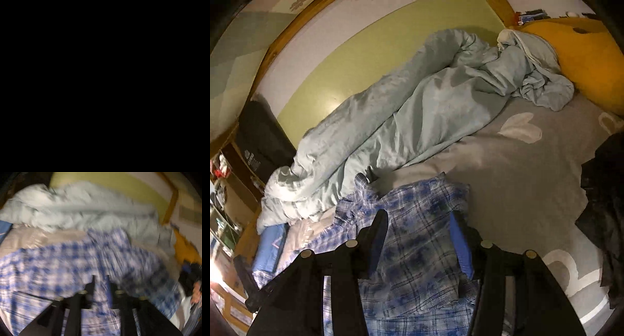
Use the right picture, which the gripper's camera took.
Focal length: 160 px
(1) Need to know if the grey blanket at (x=520, y=181) is further from the camera than the spot at pixel (x=354, y=132). Format: JSON
Solution: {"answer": false}
(2) So how much further back is the spot at pixel (x=452, y=48) than the spot at pixel (x=548, y=155), then (cm)? Format: JSON
Solution: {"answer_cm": 25.3}
(3) What distance separates the grey blanket at (x=520, y=181) from the spot at pixel (x=294, y=170) (cm)? Format: JSON
Solution: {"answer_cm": 80.4}
(4) Give me the depth of the crumpled pale blue duvet at (x=417, y=108). Measure in cm. Format: JSON
Solution: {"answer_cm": 40.8}
(5) Can you tell how far the spot at pixel (x=486, y=218) is from the camera (cm)? Format: JSON
Solution: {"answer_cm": 22.2}
(6) From this vantage point, how far off is the spot at pixel (x=434, y=152) (cm)? Format: JSON
Solution: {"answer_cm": 41.4}
